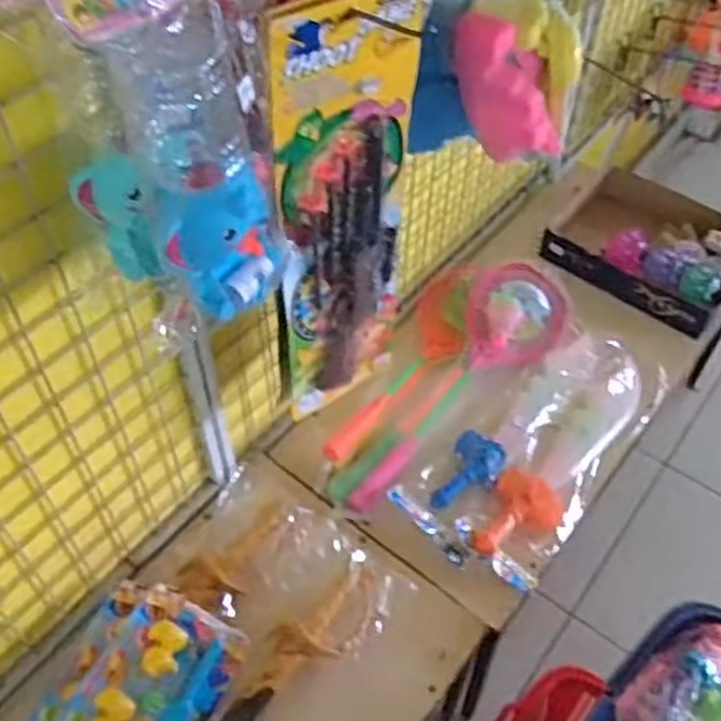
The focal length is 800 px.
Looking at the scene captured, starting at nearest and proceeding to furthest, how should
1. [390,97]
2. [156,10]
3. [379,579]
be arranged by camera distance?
[156,10] < [390,97] < [379,579]

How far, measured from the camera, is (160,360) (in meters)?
0.866

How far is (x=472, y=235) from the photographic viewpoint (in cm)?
140.6

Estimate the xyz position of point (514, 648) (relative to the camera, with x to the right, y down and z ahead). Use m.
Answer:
(0.266, 0.498, 1.394)

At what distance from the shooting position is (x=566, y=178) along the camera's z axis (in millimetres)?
1512

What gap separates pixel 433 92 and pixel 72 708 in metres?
0.777

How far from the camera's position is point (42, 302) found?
2.275 ft

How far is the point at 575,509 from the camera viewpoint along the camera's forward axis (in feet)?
3.595

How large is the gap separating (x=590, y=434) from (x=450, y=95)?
553mm

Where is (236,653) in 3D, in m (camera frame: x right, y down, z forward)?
(-0.144, 0.342, 0.938)

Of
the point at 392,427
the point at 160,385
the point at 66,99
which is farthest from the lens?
the point at 392,427

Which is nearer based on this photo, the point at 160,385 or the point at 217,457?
the point at 160,385

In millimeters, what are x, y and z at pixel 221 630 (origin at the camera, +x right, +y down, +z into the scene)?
(-163, 316, 944)

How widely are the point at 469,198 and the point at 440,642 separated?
70.2 cm

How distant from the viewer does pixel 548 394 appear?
120.7cm

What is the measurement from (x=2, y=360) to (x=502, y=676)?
103.9cm

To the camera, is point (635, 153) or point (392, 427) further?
point (635, 153)

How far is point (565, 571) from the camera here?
56.15 inches

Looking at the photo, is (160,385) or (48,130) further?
(160,385)

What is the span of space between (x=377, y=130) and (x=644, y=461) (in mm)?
1123

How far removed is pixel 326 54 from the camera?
0.639 metres

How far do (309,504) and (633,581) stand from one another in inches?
30.29

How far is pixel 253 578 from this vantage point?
100.9 cm
